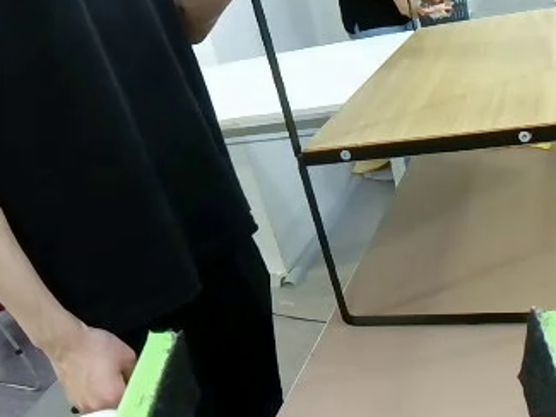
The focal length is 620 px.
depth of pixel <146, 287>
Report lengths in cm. 64.6 cm
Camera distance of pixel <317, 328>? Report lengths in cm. 199.8 cm
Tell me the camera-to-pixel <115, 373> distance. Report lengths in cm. 60.2 cm
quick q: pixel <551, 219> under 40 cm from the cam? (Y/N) N
